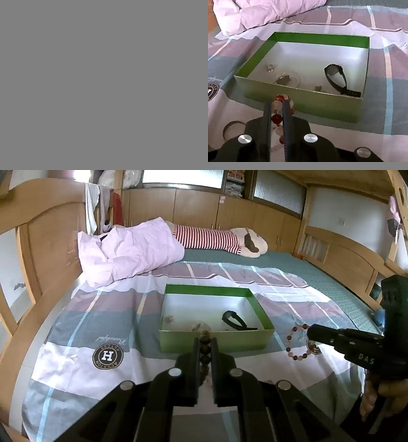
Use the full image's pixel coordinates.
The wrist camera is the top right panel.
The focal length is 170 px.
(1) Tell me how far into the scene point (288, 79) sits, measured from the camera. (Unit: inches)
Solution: The camera is 16.0 in from point (288, 79).
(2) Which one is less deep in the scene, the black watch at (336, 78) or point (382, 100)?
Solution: That's point (382, 100).
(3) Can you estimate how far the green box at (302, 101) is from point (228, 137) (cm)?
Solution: It's about 17.2 cm.
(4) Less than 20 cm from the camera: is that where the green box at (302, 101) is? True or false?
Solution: false
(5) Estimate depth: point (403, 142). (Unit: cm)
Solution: Close to 26.7 cm.
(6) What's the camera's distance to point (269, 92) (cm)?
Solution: Somewhere near 34.7 cm.
